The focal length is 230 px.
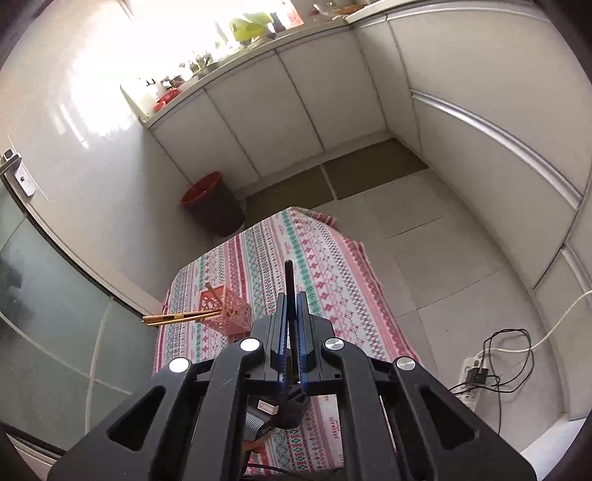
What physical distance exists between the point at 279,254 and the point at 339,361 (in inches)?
19.83

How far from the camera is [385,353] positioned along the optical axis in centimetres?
31.8

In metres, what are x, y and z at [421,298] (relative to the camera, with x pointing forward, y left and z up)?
(0.582, -0.381, -0.157)

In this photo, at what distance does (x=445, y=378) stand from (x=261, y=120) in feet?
4.22

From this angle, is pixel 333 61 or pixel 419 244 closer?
pixel 419 244

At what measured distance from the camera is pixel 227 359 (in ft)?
0.23

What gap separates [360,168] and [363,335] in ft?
3.18

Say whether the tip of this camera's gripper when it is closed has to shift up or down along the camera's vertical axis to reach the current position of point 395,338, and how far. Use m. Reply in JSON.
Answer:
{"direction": "down", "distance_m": 0.120}

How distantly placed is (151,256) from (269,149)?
2.664 ft

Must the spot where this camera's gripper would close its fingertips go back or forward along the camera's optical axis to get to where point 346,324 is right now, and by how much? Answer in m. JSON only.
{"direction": "forward", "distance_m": 0.255}

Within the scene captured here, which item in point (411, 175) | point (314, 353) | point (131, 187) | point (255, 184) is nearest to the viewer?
point (314, 353)

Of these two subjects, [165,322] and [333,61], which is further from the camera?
[333,61]

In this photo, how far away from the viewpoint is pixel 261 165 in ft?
4.05

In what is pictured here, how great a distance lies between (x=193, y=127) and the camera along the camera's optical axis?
3.337 feet

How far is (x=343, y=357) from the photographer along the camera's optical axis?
0.07 metres

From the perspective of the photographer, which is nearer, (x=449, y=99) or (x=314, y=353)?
(x=314, y=353)

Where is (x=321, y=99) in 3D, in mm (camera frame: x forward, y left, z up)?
(980, -146, 733)

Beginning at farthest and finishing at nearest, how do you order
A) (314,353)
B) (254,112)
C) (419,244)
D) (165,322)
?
(254,112), (419,244), (165,322), (314,353)

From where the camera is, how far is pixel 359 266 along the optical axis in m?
0.46

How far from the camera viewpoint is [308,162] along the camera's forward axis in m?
1.25

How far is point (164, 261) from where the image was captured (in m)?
0.88

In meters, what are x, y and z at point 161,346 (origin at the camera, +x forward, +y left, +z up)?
(0.534, 0.378, -0.295)

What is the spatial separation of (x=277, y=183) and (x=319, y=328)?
1.32m

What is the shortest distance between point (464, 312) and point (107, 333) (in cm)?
98.6

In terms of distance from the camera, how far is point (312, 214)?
677mm

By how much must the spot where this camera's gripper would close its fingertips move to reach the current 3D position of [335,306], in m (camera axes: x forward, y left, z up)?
(0.289, -0.080, -0.080)

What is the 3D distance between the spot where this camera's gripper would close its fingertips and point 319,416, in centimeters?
29.3
